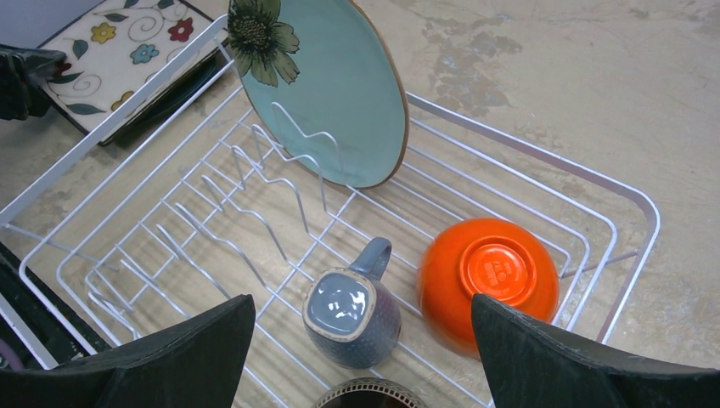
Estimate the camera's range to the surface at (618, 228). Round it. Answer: I'd say 34 cm.
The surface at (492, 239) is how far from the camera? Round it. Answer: I'd estimate 26 cm.
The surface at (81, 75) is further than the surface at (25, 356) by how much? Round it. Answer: Depth difference is 14 cm.
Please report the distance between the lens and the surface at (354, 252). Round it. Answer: 36 cm.
